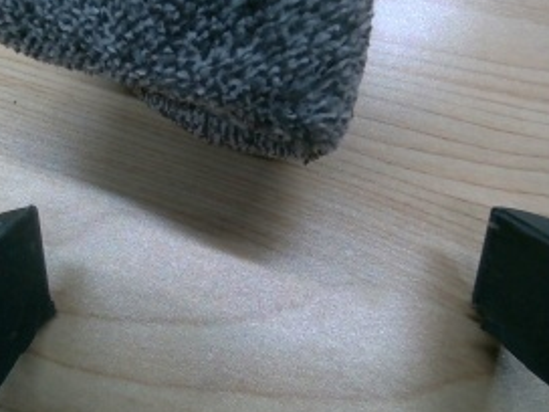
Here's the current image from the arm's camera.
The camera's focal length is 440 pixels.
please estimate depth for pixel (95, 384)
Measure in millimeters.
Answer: 86 mm.
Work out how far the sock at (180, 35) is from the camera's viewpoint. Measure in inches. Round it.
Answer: Somewhere near 3 in.
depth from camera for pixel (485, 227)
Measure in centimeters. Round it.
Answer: Approximately 11 cm.
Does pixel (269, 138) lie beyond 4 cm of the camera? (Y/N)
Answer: Y
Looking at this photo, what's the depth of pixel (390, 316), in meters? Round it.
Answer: That's 0.10 m.
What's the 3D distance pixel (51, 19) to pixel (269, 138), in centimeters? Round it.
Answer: 4 cm or so.
